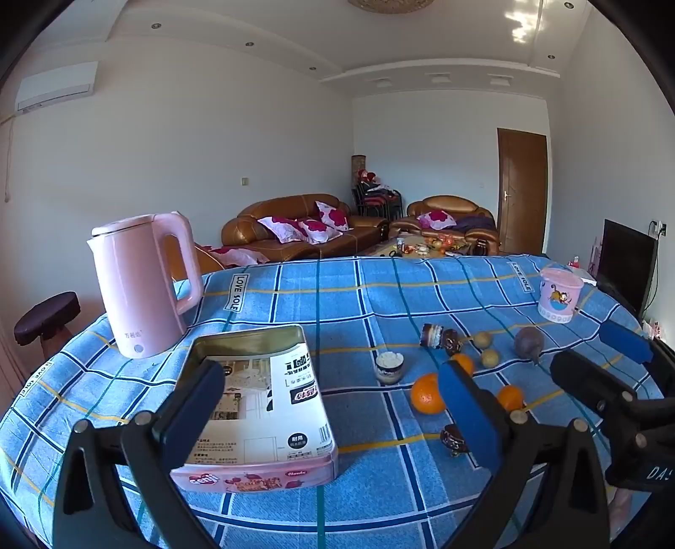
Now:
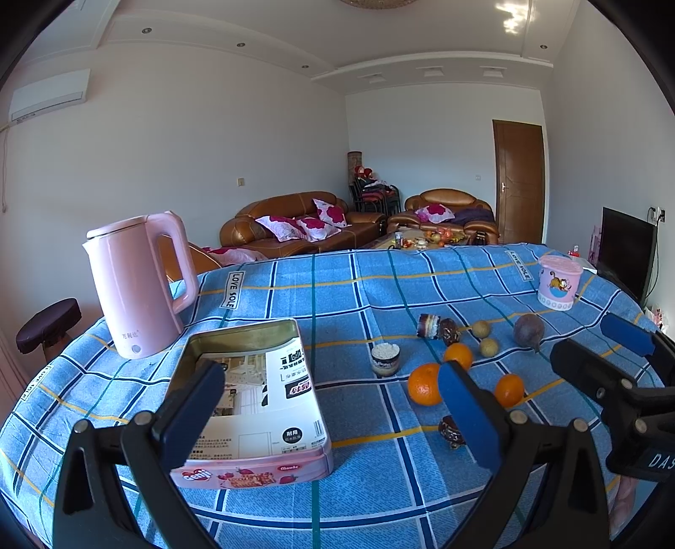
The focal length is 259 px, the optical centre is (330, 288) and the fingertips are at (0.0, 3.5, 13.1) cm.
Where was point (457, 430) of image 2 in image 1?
[458, 439]
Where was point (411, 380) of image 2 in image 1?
[414, 389]
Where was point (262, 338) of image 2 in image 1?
[267, 343]
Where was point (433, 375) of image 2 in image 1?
[436, 384]
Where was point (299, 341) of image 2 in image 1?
[304, 346]
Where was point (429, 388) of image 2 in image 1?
[432, 397]
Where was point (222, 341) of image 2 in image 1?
[226, 345]
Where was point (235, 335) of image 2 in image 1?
[240, 339]
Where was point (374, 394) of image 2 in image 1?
[378, 402]
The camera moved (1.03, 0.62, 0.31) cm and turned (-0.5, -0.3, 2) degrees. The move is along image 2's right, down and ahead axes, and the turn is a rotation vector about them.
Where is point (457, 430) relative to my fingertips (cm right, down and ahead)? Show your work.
Same point in image 1: (458, 439)
Lens distortion: too large to triangulate
Depth ≈ 16.9 cm
Right of the camera ≈ 10.4 cm
Down from the camera ≈ 11.6 cm
From the fingertips = (right, down, depth) - fingertips = (10.4, 11.6, 16.9) - (0.0, 3.5, 13.1) = (10.4, 8.1, 3.8) cm
Would closing now pinch that exact spot? no
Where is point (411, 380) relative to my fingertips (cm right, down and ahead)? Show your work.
Same point in image 1: (414, 389)
Lens distortion: small
Without the rotation = (414, 389) rotated by (0.5, 0.3, -2) degrees = (419, 384)
Disparity in x = 419 - 411 = 8 px, too small to triangulate
Depth ≈ 23.4 cm
Right of the camera ≈ 8.0 cm
Down from the camera ≈ 9.0 cm
From the fingertips = (right, down, depth) - fingertips = (8.0, 9.0, 23.4) - (0.0, 3.5, 13.1) = (8.0, 5.5, 10.3) cm
Would closing now pinch that exact spot? no
